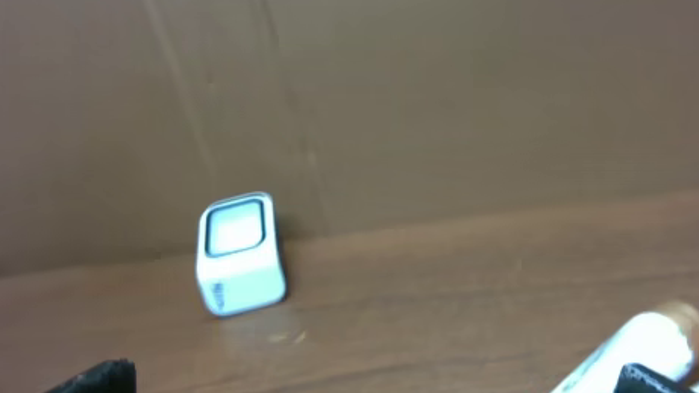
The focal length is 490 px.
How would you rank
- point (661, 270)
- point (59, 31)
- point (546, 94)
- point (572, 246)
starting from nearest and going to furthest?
point (661, 270)
point (572, 246)
point (546, 94)
point (59, 31)

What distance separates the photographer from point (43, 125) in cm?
68.9

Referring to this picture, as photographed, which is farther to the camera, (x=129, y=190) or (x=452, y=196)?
(x=129, y=190)

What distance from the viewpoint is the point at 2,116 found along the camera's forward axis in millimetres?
693

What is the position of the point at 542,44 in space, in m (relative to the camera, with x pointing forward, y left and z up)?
(0.538, -0.214, 0.168)

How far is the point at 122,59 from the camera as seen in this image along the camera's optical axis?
626mm

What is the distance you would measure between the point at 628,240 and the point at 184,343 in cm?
48.3

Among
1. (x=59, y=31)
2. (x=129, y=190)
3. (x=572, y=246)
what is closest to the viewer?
(x=572, y=246)

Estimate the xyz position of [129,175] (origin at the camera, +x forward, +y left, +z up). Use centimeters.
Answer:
(70.0, 30.5, 2.9)

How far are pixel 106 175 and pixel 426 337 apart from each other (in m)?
0.513

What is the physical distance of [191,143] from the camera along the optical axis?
66.2cm

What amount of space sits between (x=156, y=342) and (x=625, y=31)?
23.97 inches

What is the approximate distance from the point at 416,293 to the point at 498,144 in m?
0.216

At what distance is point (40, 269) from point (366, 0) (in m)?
0.665

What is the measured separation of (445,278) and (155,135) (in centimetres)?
42.2

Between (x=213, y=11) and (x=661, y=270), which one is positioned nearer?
(x=661, y=270)

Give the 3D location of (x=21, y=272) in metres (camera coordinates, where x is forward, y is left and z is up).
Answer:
(0.814, 0.530, -0.124)

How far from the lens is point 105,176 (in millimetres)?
708

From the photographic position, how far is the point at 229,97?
2.049 feet

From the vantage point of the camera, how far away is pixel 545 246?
0.531m

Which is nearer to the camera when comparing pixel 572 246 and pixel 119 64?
pixel 572 246

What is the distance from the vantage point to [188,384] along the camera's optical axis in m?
0.464

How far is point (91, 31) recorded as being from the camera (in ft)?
2.025
